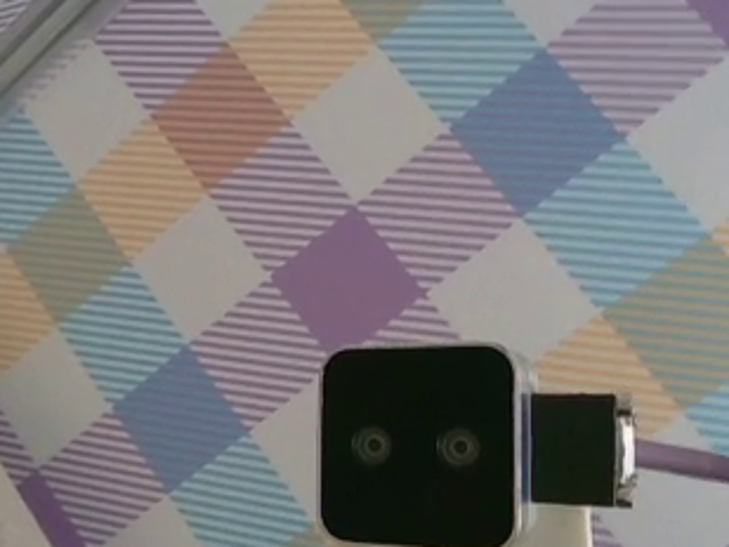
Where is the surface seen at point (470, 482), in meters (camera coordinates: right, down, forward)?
(0.021, 0.042, 0.185)

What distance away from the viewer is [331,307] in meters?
0.726

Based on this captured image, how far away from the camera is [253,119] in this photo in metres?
0.757

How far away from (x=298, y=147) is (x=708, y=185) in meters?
0.299

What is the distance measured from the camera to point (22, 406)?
77.3 cm

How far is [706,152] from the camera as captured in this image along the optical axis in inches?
27.07

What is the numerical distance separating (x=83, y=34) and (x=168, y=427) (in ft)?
1.137

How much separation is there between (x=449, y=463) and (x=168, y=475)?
591 millimetres

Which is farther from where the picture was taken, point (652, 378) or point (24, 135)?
point (24, 135)

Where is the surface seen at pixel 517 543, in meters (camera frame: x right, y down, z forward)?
(0.030, 0.054, 0.185)

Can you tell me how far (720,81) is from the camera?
2.267 feet

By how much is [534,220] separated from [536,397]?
0.523 metres

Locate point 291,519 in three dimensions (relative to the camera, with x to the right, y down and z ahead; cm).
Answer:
(-5.7, 19.3, 71.2)

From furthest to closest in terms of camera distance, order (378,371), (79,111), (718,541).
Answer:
(79,111), (718,541), (378,371)

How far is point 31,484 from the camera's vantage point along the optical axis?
761 millimetres

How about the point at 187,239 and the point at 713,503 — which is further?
the point at 187,239

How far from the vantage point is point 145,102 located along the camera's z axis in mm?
779

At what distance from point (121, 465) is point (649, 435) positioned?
41.0 centimetres

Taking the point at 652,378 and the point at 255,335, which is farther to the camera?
the point at 255,335

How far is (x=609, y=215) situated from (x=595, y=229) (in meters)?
0.014

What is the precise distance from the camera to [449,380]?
0.190 meters

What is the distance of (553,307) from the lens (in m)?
0.695

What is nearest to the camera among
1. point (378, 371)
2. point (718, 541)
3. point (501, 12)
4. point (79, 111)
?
point (378, 371)
